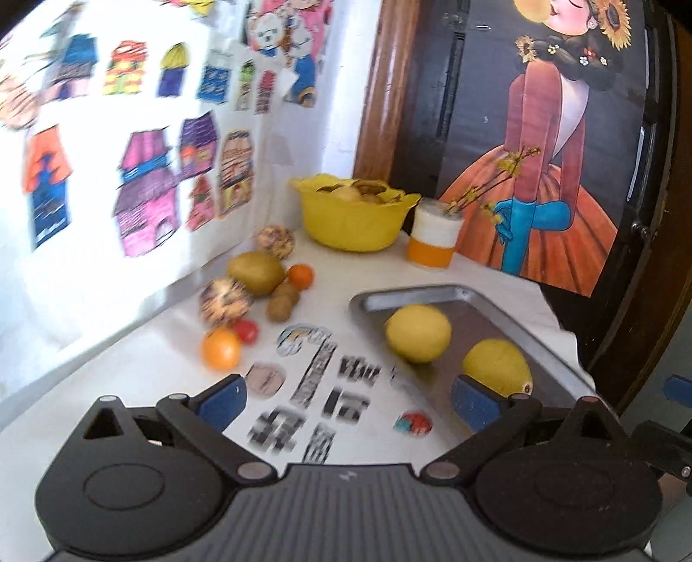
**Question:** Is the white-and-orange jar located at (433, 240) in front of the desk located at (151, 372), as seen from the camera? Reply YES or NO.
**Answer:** NO

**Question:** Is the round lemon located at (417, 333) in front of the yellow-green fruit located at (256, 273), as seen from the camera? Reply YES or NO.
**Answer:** YES

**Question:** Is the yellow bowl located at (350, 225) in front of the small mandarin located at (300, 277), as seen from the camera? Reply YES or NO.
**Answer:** NO

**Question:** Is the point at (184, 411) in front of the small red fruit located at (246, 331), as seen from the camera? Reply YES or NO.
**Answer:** YES

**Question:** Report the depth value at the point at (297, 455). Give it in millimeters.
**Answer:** about 197 millimeters

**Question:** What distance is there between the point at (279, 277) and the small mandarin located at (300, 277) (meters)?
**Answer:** about 0.038 meters

